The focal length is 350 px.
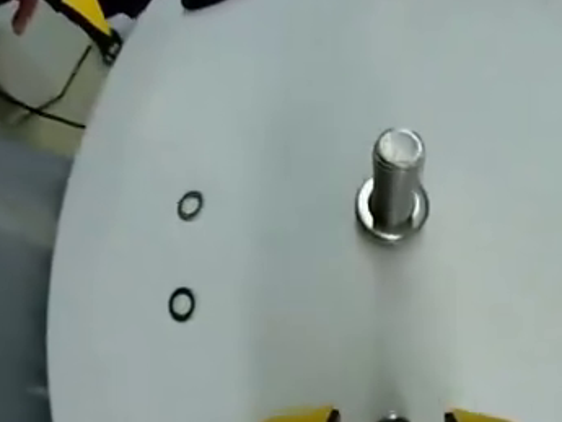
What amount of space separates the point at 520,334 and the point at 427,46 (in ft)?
0.706

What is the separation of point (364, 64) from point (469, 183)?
117mm

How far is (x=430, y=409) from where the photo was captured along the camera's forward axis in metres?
0.133

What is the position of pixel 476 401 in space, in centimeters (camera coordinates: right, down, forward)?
(9.1, 9.2, 12.8)

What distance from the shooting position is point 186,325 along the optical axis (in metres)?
0.183

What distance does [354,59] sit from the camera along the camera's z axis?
236mm

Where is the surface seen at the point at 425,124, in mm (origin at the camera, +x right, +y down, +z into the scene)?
(87, -57, 198)

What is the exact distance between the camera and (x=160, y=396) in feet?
0.557

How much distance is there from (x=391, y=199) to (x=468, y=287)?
0.066 metres

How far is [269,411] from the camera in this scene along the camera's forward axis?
15.3cm

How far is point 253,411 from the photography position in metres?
0.155

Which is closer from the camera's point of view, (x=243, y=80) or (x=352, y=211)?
(x=352, y=211)

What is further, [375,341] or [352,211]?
[352,211]

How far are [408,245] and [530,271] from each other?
70mm

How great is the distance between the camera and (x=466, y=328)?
0.474 ft

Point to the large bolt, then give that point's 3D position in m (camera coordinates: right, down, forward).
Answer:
(398, 183), at (0.044, -0.011, 0.125)

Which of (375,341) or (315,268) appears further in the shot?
(315,268)

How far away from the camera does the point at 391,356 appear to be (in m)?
0.149
